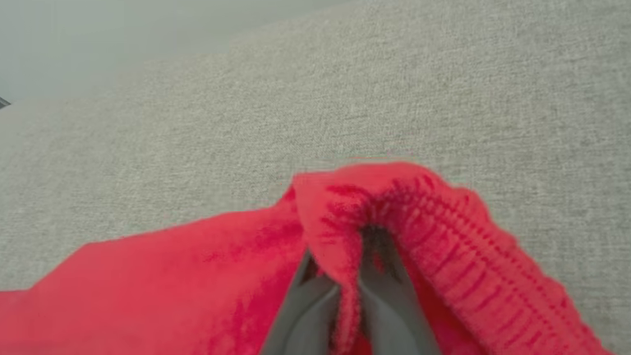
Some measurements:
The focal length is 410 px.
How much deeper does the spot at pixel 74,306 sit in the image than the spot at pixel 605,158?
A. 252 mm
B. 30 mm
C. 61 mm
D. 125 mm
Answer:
B
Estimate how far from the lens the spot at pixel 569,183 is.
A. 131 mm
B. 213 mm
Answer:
A
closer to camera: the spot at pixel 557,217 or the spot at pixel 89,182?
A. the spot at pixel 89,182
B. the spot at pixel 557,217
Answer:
B
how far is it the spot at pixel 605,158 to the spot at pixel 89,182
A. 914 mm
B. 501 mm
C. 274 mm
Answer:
C
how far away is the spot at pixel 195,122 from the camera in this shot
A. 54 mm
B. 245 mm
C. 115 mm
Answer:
B
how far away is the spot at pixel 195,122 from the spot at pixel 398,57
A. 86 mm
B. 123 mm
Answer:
B
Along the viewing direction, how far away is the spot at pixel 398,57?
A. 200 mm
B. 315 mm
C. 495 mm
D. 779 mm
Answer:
A
